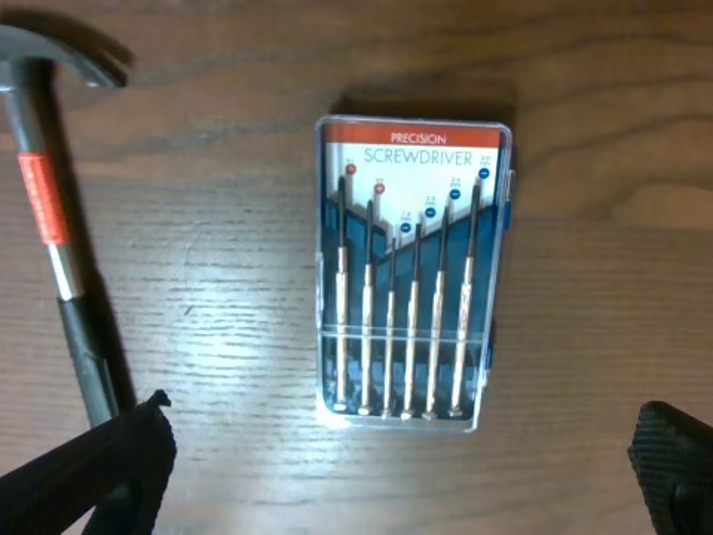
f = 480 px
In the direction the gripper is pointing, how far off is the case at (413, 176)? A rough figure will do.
11 centimeters
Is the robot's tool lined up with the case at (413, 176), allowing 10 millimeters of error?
nope
